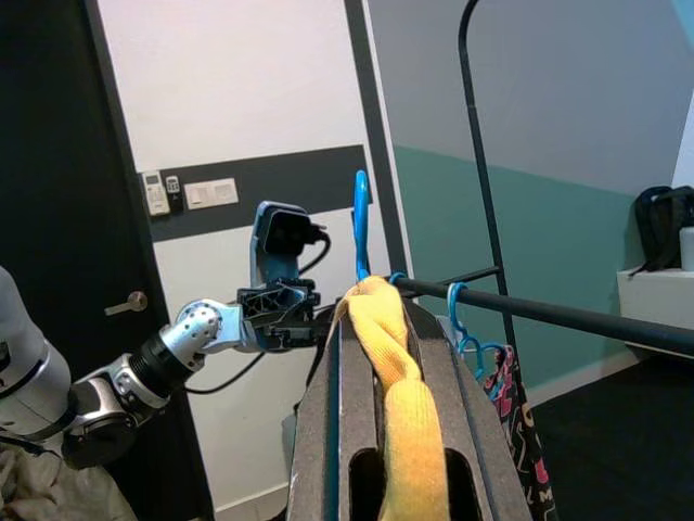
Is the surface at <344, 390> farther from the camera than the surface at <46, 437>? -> Nope
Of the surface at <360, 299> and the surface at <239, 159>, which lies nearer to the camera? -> The surface at <360, 299>
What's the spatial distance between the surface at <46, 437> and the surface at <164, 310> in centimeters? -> Around 92.2 centimeters
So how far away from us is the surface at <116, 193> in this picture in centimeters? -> Around 122.1 centimeters
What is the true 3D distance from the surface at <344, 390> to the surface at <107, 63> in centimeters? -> Around 137.8 centimeters
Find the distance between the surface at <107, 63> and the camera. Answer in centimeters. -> Around 117.1 centimeters
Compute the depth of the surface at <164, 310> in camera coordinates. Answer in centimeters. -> Around 127.1 centimeters
